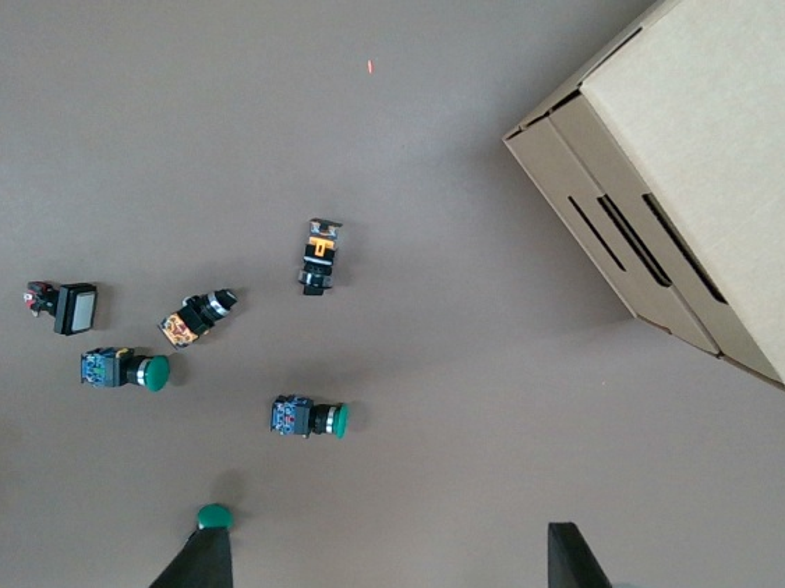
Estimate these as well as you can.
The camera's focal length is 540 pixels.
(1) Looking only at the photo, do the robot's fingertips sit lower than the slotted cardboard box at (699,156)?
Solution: yes
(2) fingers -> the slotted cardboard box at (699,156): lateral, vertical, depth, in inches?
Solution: 6.7 inches to the right, 5.7 inches up, 6.4 inches forward
